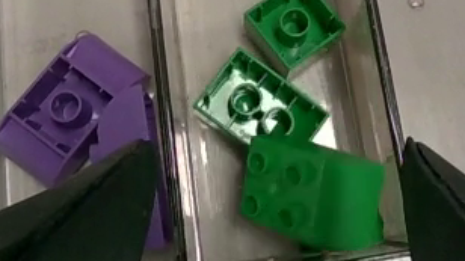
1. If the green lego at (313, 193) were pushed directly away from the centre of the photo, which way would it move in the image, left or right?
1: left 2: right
2: right
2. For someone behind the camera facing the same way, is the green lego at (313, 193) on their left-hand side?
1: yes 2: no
2: no
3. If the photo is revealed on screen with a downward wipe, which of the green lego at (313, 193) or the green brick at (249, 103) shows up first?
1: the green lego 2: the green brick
2: the green brick
